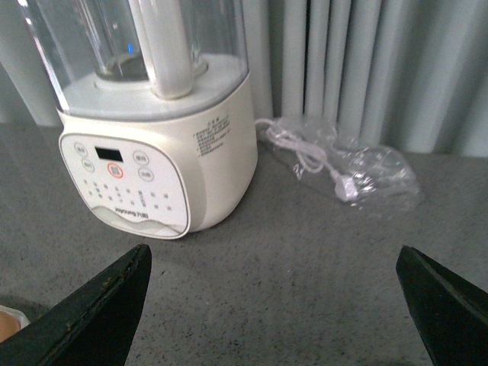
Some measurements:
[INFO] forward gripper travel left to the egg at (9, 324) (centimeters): 8.8
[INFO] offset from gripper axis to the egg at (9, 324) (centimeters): 21.0 to the left / 16.2 down
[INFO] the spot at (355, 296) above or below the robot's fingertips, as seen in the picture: below
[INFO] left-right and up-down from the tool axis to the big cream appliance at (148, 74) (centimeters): 9.9 to the left / 1.9 up
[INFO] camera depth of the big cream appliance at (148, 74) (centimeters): 28.2
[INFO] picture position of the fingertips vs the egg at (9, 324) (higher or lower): higher
